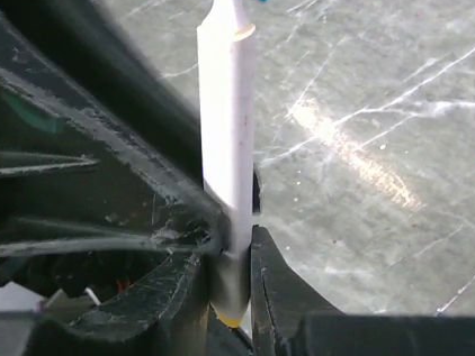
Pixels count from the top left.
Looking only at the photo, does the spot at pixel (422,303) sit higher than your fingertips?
No.
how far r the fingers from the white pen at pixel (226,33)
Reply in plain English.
The gap is 3.1 inches.
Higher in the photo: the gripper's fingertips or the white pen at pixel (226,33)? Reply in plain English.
In the photo, the white pen at pixel (226,33) appears higher than the gripper's fingertips.
